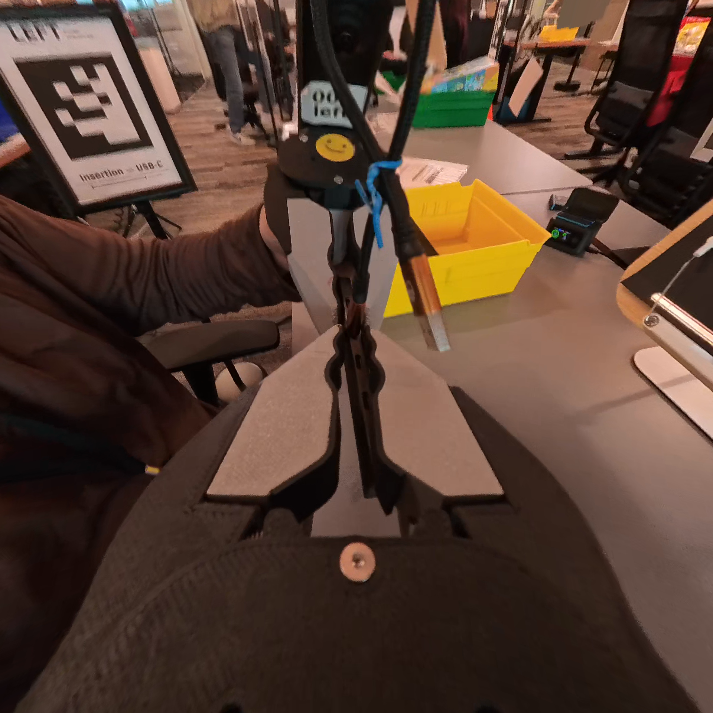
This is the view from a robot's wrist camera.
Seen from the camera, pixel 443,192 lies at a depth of 53.8 centimetres.
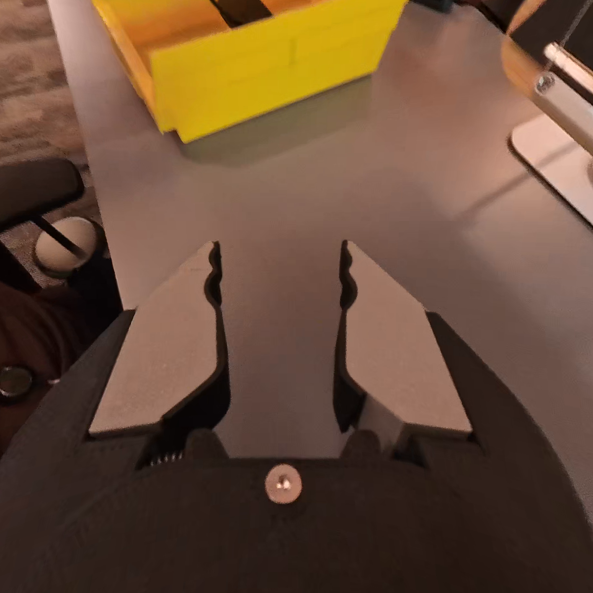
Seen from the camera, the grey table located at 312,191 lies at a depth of 31.6 centimetres.
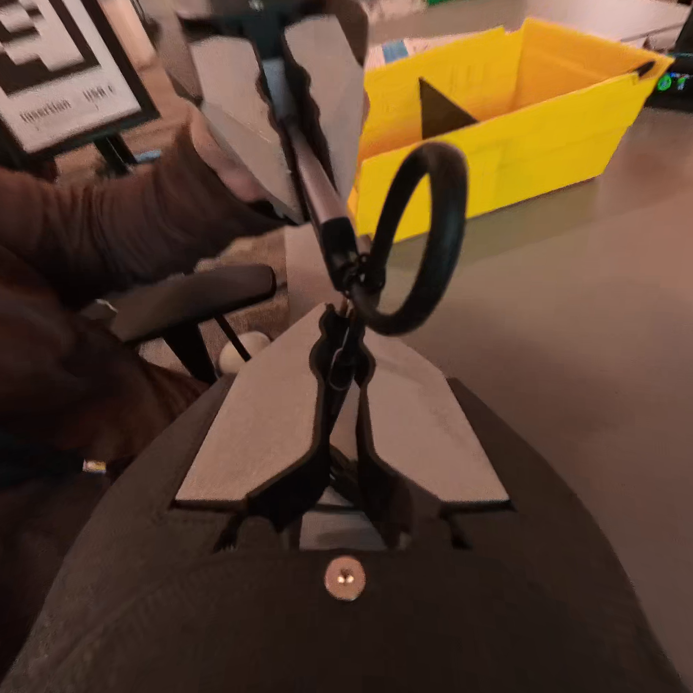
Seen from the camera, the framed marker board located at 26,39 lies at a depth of 52.0 centimetres.
